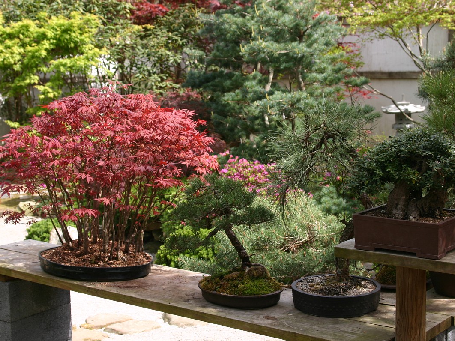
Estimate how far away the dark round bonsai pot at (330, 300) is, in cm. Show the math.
Edge pixels: (292, 294), (380, 297)
True size: about 38.5 cm
Size in pixels = sqrt((380 - 292)^2 + (297 - 294)^2) = 88 px
Focal length: about 510 px
Distance = focal length * true size / size in pixels = 510 * 38.5 / 88 = 223.1 cm
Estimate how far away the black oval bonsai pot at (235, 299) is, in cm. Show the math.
Edge pixels: (201, 294), (280, 299)
True size: about 36.7 cm
Size in pixels = sqrt((280 - 201)^2 + (299 - 294)^2) = 79 px
Distance = focal length * true size / size in pixels = 510 * 36.7 / 79 = 236.9 cm
